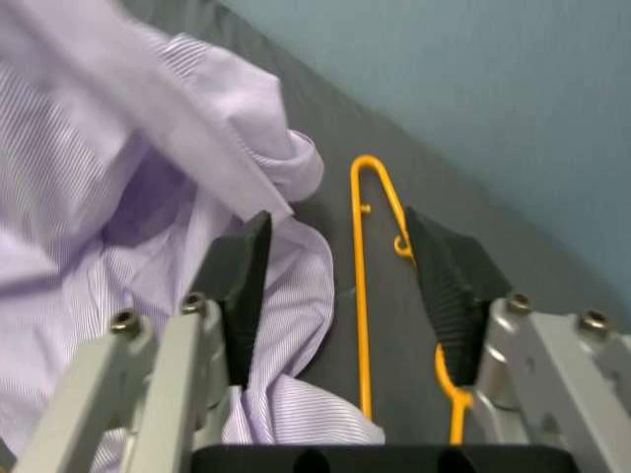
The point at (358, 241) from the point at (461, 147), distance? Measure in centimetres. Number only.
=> 25.0
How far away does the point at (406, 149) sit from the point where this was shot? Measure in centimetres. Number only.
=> 55.5
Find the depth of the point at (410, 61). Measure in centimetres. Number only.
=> 51.3
